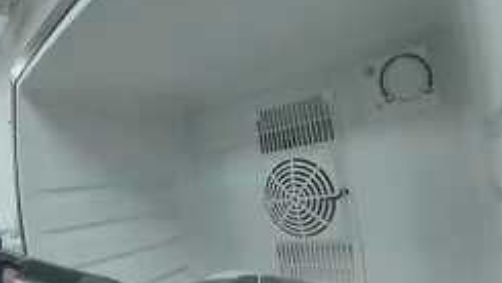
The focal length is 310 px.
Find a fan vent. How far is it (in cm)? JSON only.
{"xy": [306, 193], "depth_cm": 29.4}
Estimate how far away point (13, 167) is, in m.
0.25
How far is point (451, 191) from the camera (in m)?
0.23
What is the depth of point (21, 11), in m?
2.45
